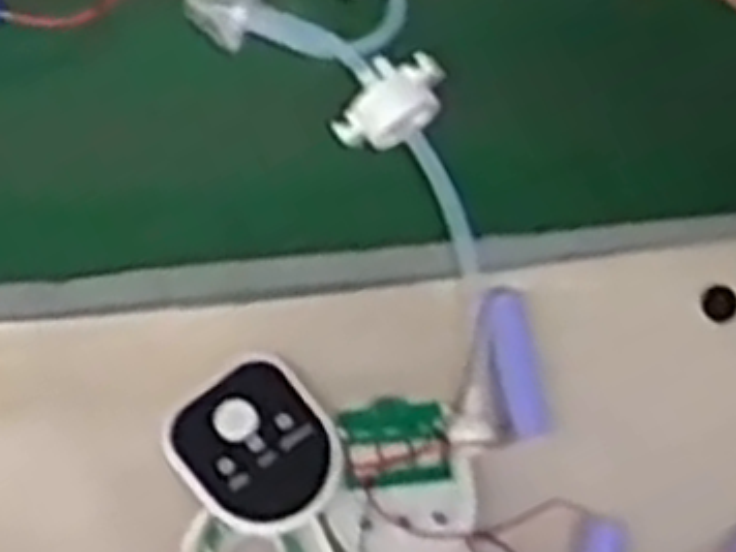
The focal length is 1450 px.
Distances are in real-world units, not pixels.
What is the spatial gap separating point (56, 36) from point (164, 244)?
0.284 feet

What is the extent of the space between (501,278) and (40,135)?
175 mm

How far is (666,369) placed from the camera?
1.681 feet

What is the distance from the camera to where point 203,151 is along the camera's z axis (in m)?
0.529

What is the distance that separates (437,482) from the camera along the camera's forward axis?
476mm

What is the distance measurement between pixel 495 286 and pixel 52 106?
0.174 metres

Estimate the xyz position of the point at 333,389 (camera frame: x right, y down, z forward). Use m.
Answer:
(-0.012, 0.038, 0.491)

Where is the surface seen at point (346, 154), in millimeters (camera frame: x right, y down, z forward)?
(-8, -44, 525)

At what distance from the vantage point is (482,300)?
500mm

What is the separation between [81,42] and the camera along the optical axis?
0.524 meters

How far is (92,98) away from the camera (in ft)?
1.726

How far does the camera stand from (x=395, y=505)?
471 mm

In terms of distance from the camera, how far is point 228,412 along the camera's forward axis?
0.478 metres

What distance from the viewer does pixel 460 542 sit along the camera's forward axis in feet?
1.548

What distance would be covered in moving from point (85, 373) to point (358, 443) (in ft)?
0.308

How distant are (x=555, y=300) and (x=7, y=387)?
0.189 meters

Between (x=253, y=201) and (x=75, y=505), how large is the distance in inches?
5.07

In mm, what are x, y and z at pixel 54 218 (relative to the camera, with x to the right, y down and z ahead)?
(-116, -21, 526)
